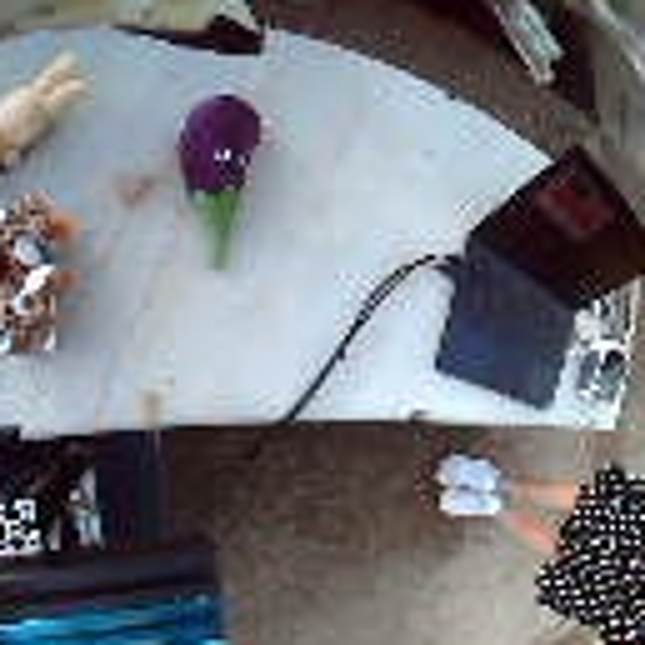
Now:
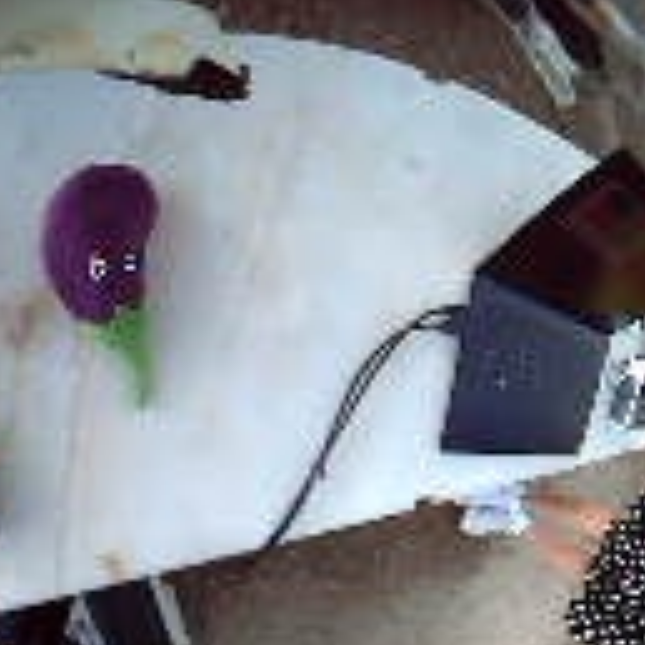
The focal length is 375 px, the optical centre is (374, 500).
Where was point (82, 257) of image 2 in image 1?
[211, 145]
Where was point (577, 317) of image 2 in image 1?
[548, 286]
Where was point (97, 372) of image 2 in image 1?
[186, 238]
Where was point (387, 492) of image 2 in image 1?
[391, 394]
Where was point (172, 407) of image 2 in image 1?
[235, 279]
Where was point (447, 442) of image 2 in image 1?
[440, 362]
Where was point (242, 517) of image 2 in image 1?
[272, 382]
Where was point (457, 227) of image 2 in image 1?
[458, 200]
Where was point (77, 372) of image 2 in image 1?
[170, 235]
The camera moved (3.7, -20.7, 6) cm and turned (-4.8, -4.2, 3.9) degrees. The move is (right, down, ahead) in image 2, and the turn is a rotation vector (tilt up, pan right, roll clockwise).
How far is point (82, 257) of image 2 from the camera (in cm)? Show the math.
Same point in image 1: (211, 145)
Lens distortion: too large to triangulate
Depth by eye: about 19.2 cm
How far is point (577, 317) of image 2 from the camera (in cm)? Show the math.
Same point in image 1: (548, 286)
Lens distortion: too large to triangulate
Depth by eye: about 52.4 cm
